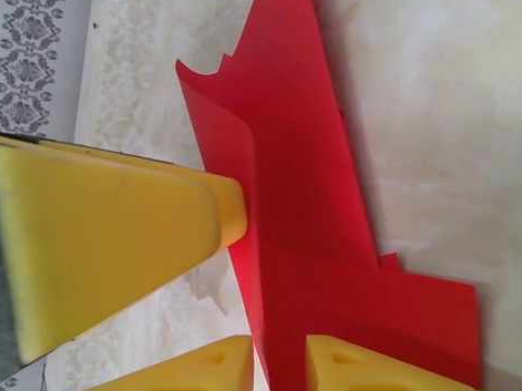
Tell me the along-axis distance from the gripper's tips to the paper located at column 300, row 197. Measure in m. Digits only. 0.037
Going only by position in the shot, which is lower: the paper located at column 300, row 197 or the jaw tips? The jaw tips
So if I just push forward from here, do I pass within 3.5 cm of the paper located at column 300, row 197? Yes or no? Yes
